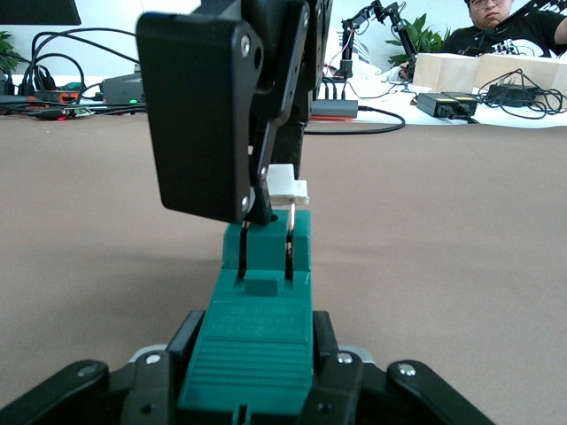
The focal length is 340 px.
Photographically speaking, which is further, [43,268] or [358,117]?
[358,117]

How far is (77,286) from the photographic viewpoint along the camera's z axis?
20.0 centimetres

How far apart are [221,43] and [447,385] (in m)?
0.118

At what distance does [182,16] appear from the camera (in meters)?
0.097

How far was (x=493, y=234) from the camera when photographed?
0.836 feet

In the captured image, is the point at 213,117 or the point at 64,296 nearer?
the point at 213,117

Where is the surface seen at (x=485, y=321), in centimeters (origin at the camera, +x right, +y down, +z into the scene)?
(10.3, 5.5, 17.7)

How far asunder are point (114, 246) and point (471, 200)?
296mm

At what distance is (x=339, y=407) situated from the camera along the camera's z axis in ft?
0.280

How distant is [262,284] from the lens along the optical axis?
0.481 feet

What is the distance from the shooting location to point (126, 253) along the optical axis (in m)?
0.230

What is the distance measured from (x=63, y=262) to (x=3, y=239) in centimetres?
6.4

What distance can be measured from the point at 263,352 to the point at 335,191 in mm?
218

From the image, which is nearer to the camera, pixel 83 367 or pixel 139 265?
pixel 83 367

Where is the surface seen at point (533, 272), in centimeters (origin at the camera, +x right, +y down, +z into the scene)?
(15.6, 3.5, 21.5)

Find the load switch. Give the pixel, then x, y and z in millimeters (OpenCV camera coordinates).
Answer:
(257, 344), at (-10, 47, 124)

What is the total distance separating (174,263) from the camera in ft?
0.725

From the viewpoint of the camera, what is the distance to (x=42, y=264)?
0.715ft
